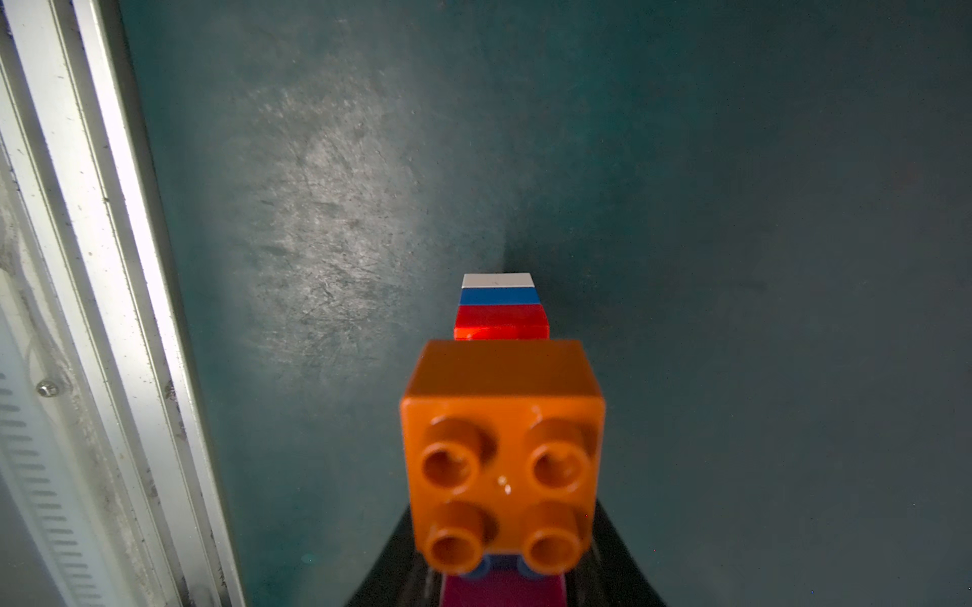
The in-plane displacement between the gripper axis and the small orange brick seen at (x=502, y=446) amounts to 0.1 inches to the right and 1.6 inches up.
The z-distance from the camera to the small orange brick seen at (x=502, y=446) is 2.3 inches.
